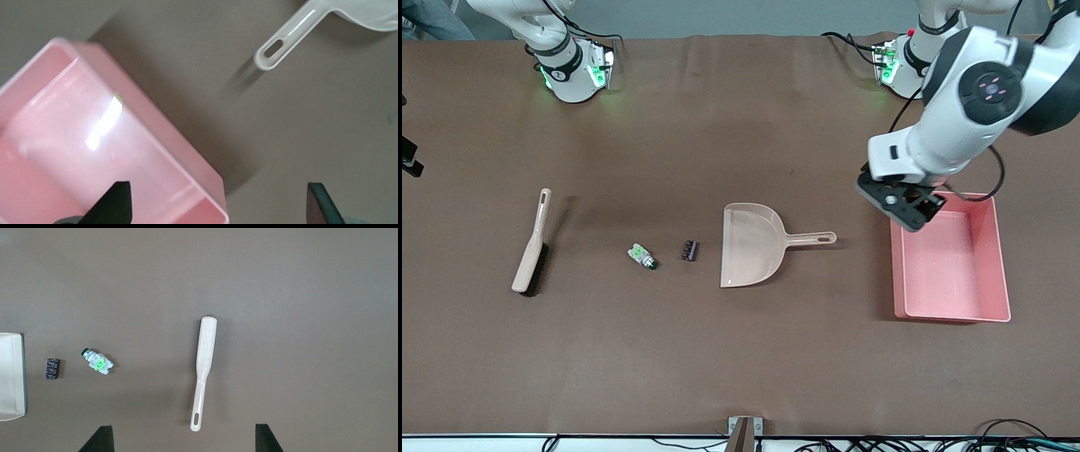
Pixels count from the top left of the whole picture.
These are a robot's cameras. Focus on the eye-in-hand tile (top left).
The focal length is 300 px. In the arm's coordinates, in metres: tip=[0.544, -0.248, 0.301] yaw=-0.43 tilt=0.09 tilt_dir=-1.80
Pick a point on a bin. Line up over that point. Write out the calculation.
Bin: at (104, 153)
Spot straight below the gripper: (227, 93)
Offset right in the picture ~ -0.200 m
Offset up in the picture ~ -0.093 m
Picture right, in the arm's axes = (cos(yaw), sin(yaw)) = (cos(-0.43), sin(-0.43)) = (0.909, -0.417)
Picture up, in the arm's axes = (-sin(yaw), cos(yaw)) = (0.417, 0.909)
Move = offset right * picture right + offset up * picture up = -0.200 * (0.909, -0.417) + (-0.093) * (0.417, 0.909) = (-0.221, -0.001) m
New position = tip + move = (0.544, -0.248) + (-0.221, -0.001) = (0.323, -0.249) m
Distance to move = sqrt((-0.221)**2 + (-0.001)**2) = 0.221 m
Already lined up (within 0.02 m)? 0.221 >= 0.02, so no
